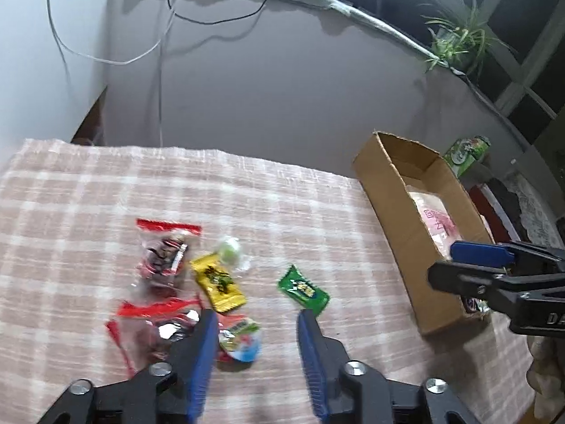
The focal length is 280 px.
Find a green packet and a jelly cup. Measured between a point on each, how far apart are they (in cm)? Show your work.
Green packet: pixel (302, 291), depth ≈ 22.9 cm
Jelly cup: pixel (241, 342), depth ≈ 17.8 cm
Offset across the image ≈ 5.6 cm
Depth offset = 22.9 − 17.8 = 5.1 cm
Total distance = √(offset across the image² + depth offset²) = √(5.6² + 5.1²) = 7.6 cm
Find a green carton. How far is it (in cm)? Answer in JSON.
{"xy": [465, 154], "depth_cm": 72.2}
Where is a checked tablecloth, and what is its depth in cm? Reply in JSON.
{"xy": [83, 216], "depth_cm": 20.7}
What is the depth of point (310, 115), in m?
0.678
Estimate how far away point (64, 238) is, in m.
0.191
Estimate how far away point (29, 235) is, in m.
0.179
